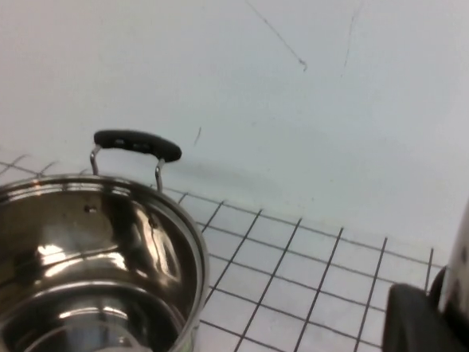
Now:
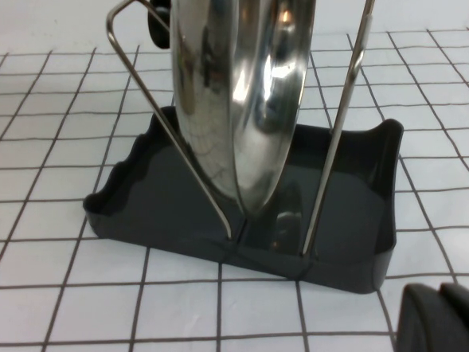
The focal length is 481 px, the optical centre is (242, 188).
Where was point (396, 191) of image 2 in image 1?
out of view
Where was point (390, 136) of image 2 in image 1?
out of view
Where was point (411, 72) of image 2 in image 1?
out of view
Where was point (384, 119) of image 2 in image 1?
out of view
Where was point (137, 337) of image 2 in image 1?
out of view
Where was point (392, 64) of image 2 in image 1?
out of view
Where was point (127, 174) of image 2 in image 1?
out of view
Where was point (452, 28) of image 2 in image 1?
out of view
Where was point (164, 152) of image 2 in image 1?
out of view
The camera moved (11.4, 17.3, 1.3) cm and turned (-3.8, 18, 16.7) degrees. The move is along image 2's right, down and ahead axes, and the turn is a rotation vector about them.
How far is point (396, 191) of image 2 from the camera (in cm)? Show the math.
In image 1: out of view, so can't triangulate
Depth by eye ≈ 37.4 cm
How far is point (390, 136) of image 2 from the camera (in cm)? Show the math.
In image 1: out of view, so can't triangulate
Depth by eye ≈ 40.2 cm
